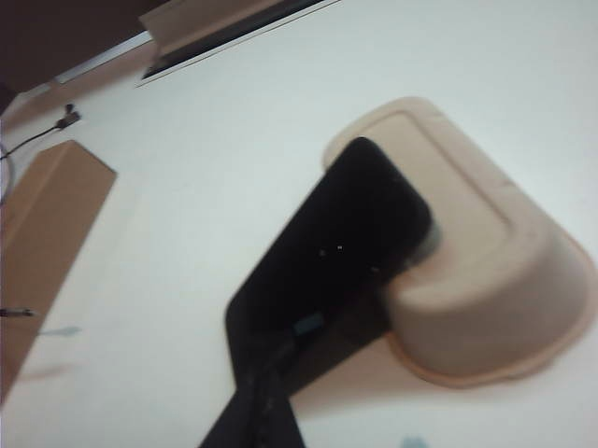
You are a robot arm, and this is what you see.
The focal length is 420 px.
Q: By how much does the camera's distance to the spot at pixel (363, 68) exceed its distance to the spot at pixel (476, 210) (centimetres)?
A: ~21 centimetres
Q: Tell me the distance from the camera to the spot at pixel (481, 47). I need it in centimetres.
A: ~35 centimetres
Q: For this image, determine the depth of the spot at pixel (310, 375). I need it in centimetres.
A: ~25 centimetres
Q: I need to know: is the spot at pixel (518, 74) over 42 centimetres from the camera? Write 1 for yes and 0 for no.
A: 0
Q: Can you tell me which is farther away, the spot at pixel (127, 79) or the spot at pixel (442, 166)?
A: the spot at pixel (127, 79)
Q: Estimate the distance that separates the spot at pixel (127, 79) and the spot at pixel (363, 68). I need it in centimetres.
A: ~47 centimetres
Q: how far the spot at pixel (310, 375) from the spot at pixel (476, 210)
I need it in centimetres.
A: ~13 centimetres
